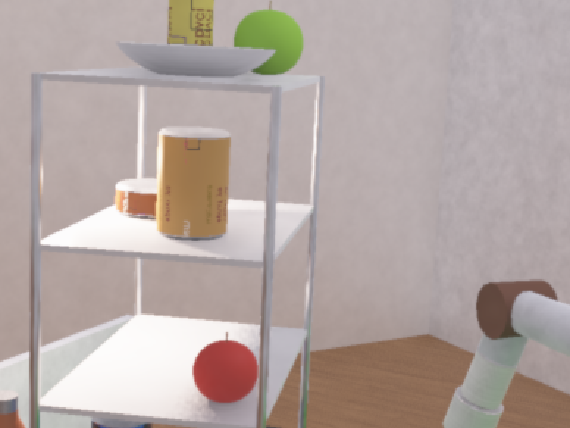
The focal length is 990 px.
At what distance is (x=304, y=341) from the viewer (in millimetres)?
1289

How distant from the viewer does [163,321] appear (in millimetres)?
1297

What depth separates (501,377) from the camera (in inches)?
51.49

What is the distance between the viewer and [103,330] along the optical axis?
1.674 metres

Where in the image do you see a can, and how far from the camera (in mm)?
(193, 183), 994 mm

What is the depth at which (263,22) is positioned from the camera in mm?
1137

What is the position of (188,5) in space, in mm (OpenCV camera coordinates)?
(-111, -241, 1139)

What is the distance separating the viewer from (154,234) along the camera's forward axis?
103.1cm

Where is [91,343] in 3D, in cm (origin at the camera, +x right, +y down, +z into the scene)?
(-32.1, 21.5, 165.0)

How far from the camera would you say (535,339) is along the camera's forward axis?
1211mm

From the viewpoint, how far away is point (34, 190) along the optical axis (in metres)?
0.948
